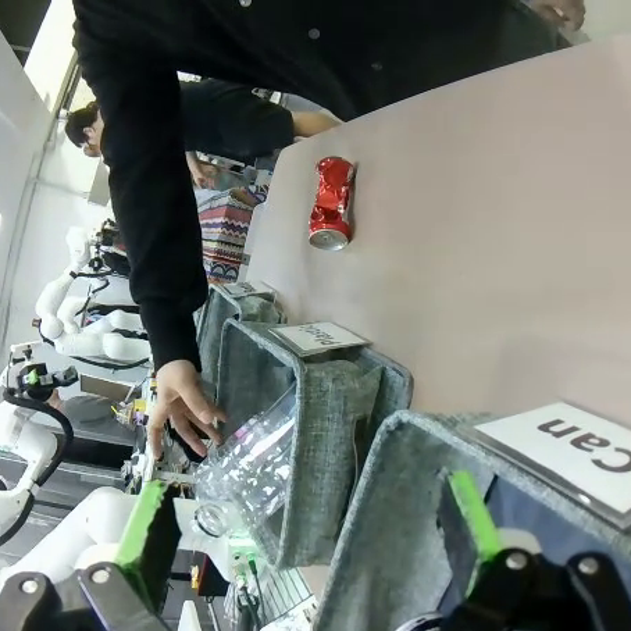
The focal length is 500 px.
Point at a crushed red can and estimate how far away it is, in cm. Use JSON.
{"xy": [330, 223], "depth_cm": 62.1}
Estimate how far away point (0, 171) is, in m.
3.811
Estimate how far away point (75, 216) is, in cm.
510.6
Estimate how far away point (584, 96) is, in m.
0.301
